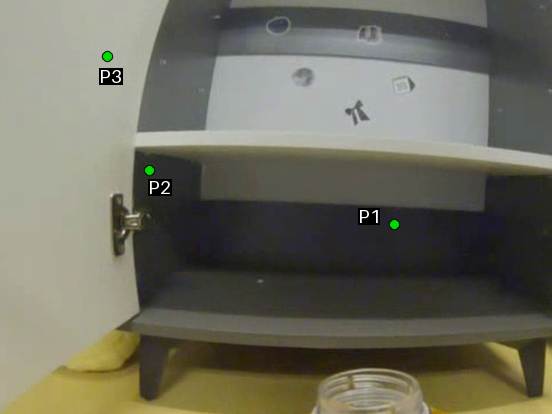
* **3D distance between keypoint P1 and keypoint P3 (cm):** 49
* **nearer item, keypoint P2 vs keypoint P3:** keypoint P3
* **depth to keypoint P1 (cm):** 57
